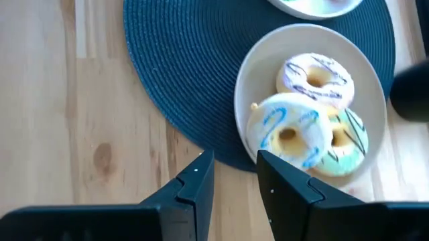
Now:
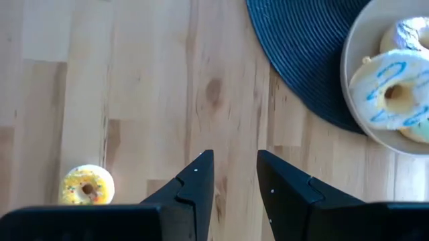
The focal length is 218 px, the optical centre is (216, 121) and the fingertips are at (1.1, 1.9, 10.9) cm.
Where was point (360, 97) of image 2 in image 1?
[255, 146]
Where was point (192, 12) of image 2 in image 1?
[70, 77]
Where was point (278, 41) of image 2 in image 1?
[170, 93]
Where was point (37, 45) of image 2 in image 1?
out of view
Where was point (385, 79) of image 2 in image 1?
[272, 127]
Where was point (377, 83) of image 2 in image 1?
[265, 131]
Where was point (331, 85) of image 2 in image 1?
[234, 130]
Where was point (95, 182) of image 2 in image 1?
out of view
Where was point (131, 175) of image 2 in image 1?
out of view
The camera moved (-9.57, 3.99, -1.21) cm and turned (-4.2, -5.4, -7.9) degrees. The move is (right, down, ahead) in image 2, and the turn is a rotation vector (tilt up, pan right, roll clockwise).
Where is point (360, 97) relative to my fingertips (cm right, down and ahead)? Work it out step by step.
In image 1: (255, 146)
Lens distortion: small
Without the rotation = (255, 146) rotated by (4.2, 5.4, 7.9) degrees = (273, 137)
Shift in x = 273 - 360 = -87 px
Pixels from centre = 273 - 216 = 57 px
Depth = (focal length · move right - pixels from centre · move ahead) / shift = (218 · (-9.57) - 57 · (-1.21)) / (-87) = (-2086.26 - (-68.97)) / (-87) = -2017.29 / (-87) = 23.2 cm
Right of the camera ≈ 15.5 cm
Down from the camera ≈ -2.6 cm
From the fingertips = (right, down, depth) - fingertips = (15.5, -2.6, 23.2) - (1.1, 1.9, 10.9) = (14.4, -4.5, 12.3) cm
Between the fingers? no
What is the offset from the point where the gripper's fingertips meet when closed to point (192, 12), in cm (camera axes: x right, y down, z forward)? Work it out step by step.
In image 1: (70, 77)
Lens distortion: small
Without the rotation = (70, 77) rotated by (4.2, 5.4, 7.9) degrees = (104, 45)
Shift in x = 104 - 192 = -88 px
Pixels from centre = 104 - 216 = -112 px
Depth = (focal length · move right - pixels from centre · move ahead) / shift = (218 · (-9.57) - (-112) · (-1.21)) / (-88) = (-2086.26 - 135.52) / (-88) = -2221.78 / (-88) = 25.2 cm
Right of the camera ≈ -2.9 cm
Down from the camera ≈ -12.7 cm
From the fingertips = (right, down, depth) - fingertips = (-2.9, -12.7, 25.2) - (1.1, 1.9, 10.9) = (-4.0, -14.6, 14.3) cm
Between the fingers? no
